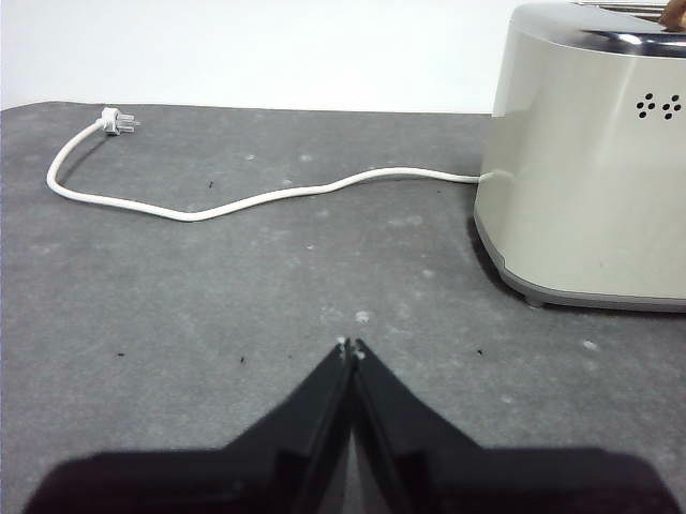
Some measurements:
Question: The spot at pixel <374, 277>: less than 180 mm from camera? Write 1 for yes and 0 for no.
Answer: 0

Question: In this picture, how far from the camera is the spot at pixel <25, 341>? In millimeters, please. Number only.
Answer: 300

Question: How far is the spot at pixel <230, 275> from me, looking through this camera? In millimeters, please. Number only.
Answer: 363

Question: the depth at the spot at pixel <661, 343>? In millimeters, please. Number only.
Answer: 315

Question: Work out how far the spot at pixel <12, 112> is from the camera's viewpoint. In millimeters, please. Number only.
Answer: 672

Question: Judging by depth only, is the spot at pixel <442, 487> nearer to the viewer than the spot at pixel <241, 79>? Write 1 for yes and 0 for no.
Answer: 1

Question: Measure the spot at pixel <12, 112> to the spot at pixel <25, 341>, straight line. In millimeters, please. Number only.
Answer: 522

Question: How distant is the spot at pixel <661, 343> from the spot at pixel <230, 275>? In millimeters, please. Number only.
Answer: 297

